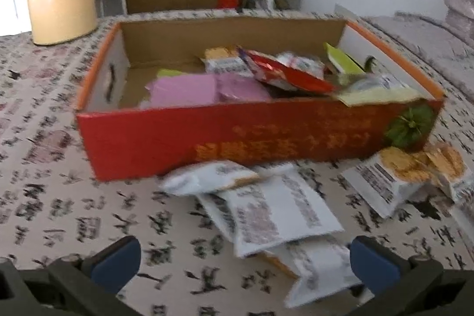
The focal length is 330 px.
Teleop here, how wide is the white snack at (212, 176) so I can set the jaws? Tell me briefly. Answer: 2.1 centimeters or so.
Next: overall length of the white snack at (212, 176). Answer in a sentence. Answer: It's 6.3 centimeters long.
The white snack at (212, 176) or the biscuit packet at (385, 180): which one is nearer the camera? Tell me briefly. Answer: The white snack, by the look of it.
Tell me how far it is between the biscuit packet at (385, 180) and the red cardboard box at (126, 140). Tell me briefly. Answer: Close to 20.8 centimeters.
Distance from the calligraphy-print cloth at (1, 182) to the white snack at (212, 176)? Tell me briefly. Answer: About 20.8 centimeters.
